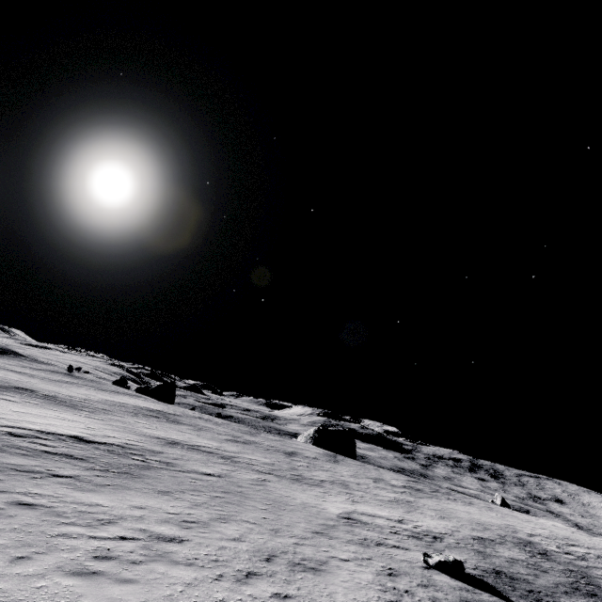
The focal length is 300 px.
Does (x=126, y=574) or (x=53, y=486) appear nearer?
(x=126, y=574)

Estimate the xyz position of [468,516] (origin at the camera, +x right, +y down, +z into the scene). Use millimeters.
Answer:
(14860, 19106, 26641)

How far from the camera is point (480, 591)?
10586mm

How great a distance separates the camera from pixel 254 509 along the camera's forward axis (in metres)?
13.2

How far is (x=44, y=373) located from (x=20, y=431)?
54.6m

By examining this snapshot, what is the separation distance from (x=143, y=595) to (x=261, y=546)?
4822mm

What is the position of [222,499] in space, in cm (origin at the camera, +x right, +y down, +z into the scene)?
(-352, 888, 1349)

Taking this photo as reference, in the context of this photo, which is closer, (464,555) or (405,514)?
(464,555)

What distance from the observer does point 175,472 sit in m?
15.9

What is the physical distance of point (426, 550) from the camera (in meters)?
14.1

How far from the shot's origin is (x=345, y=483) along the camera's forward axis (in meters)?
28.6

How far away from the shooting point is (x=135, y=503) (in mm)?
10180

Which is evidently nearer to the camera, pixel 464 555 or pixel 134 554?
pixel 134 554

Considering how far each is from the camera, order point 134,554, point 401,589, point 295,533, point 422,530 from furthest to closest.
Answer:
point 422,530, point 295,533, point 401,589, point 134,554

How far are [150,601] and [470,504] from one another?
40.8 m

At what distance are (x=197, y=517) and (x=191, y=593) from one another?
490 cm

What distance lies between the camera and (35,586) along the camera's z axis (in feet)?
16.5

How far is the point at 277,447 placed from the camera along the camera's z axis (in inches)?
1736

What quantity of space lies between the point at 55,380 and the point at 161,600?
60679 mm

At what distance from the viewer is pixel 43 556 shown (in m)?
5.95

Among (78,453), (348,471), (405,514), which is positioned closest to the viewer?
(78,453)

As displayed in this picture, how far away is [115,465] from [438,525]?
2084 centimetres

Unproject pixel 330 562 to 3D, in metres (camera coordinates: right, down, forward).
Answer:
(0.95, 8.36, 9.64)
